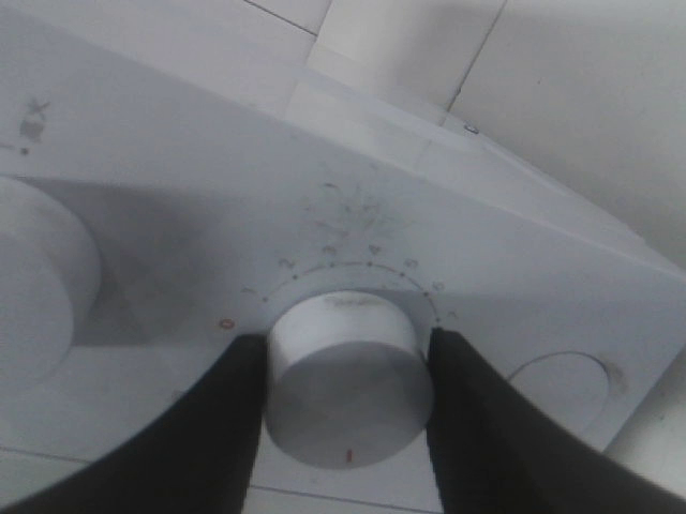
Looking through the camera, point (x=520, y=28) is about 325 mm away.
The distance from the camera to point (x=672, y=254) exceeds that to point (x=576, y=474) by 112 mm.
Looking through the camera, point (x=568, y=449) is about 75 mm away.
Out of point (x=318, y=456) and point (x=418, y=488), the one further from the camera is point (x=418, y=488).
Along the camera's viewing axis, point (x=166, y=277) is 111 mm out.
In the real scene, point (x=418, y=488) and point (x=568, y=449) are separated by 88 mm, point to point.
